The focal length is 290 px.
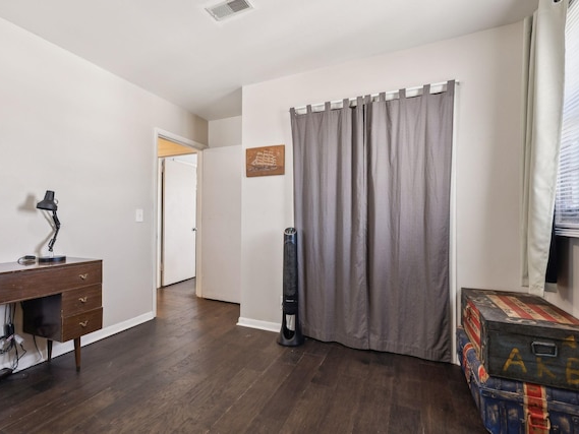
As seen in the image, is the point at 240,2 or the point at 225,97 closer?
the point at 240,2

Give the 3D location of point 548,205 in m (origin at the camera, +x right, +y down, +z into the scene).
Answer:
(1.40, -0.06, 1.60)

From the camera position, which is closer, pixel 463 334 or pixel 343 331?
pixel 463 334

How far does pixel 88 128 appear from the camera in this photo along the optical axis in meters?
2.51

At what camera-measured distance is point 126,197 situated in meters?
2.87

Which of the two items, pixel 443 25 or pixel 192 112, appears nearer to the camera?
pixel 443 25

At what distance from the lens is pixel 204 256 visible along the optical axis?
13.0 ft

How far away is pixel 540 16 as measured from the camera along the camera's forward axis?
166 centimetres

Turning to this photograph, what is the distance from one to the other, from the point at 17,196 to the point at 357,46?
2.84m

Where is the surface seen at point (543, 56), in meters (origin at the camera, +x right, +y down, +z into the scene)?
(1.40, -0.89, 1.63)

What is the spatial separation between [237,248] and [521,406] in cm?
300

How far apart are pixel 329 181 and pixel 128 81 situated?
229cm

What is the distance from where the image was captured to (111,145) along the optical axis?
107 inches

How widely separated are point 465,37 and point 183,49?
2221 mm

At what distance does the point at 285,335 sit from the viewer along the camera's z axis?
254cm

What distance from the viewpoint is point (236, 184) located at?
3780mm

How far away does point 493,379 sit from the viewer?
149cm

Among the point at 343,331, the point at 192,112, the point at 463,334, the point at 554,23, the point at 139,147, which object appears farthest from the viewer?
the point at 192,112

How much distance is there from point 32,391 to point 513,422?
2746 mm

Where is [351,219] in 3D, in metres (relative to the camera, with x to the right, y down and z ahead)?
(0.53, 0.02, 2.47)

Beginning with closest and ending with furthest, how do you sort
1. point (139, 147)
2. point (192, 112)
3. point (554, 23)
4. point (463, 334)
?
point (554, 23) < point (463, 334) < point (139, 147) < point (192, 112)

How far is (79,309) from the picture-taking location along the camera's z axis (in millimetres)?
2007

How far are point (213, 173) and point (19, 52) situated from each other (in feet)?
7.16
